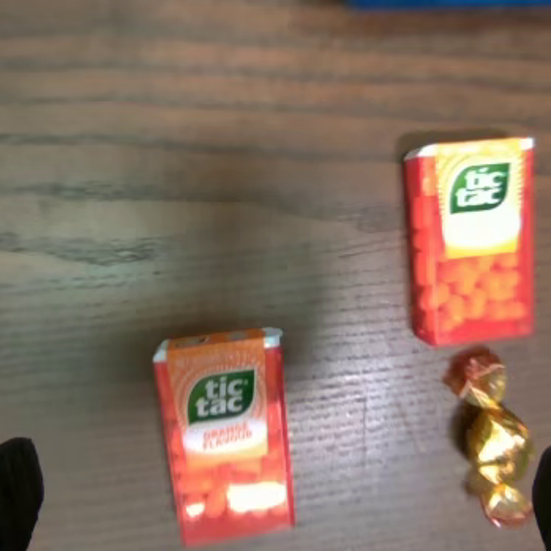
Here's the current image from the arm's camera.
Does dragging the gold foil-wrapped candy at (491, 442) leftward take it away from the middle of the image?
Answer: no
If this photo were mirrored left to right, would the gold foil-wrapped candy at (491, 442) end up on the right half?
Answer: no
